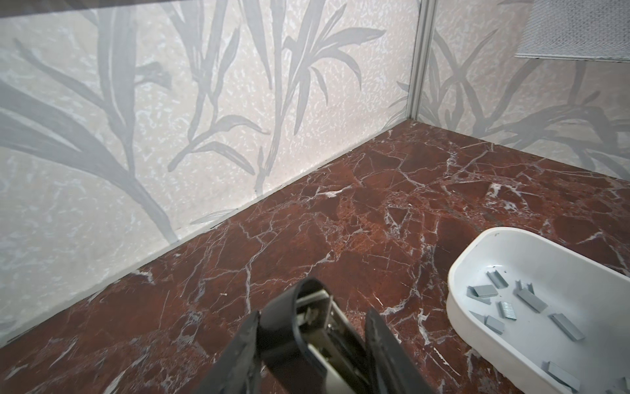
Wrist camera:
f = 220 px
Q: does the tool need to go right to center on the white tub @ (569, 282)
(Y/N)
A: Y.
Q: Question for the scene: gripper goes 10 in ahead in its facing direction — is the white tub still beyond it? (Y/N)
A: N.
